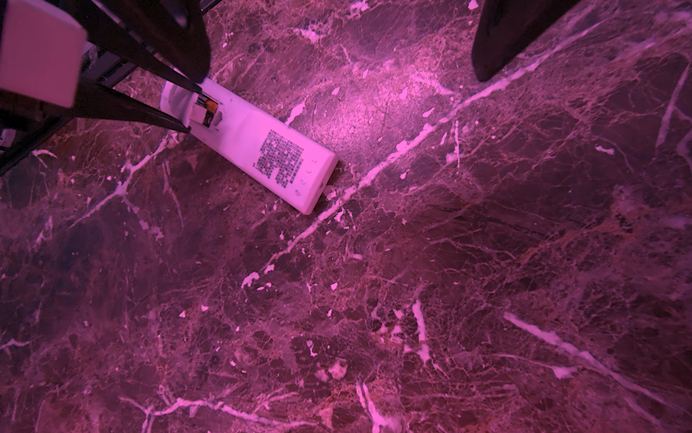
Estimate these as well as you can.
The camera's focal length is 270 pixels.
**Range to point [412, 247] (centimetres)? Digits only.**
19.2

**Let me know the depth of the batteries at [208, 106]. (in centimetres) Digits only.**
23.5

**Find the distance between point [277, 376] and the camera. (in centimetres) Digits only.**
22.1

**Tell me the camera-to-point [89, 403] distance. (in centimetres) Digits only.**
29.5

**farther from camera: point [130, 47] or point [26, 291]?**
point [26, 291]

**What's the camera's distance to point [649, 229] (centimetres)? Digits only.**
15.1

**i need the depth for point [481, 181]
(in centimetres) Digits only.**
18.0

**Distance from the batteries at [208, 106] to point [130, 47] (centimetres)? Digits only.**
7.1

